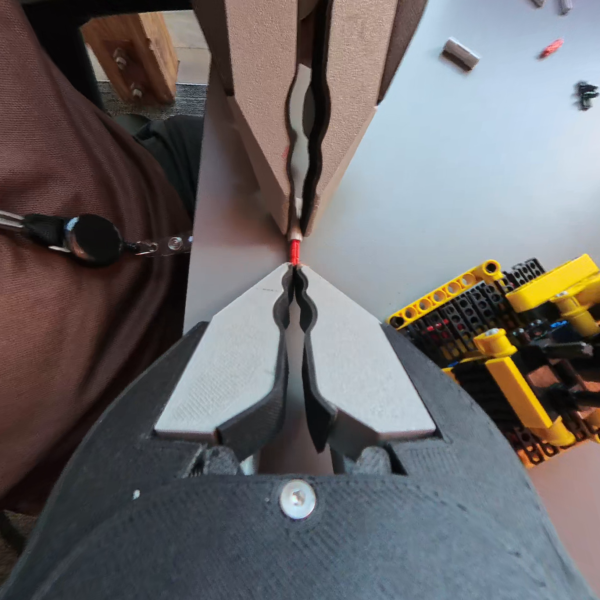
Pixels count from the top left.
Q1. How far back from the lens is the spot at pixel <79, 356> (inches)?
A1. 6.8 in

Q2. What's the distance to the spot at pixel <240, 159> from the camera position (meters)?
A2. 0.168 m

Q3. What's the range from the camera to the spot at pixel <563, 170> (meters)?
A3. 0.179 m

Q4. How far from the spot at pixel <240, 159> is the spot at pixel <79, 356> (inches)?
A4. 5.8 in

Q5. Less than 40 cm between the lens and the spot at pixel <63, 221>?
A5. yes

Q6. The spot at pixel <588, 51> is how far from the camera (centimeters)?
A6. 20.1 cm

